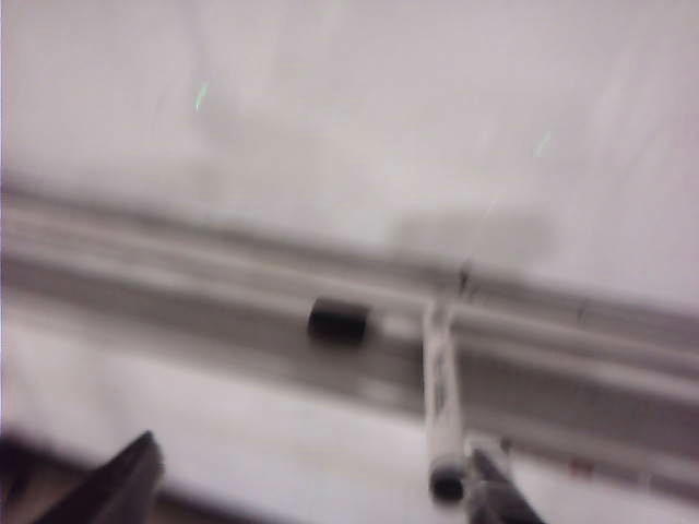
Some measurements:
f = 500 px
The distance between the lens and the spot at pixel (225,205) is 29.9 cm.
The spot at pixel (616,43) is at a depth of 19.6 cm.
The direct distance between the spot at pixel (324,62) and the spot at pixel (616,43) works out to 12.3 cm.
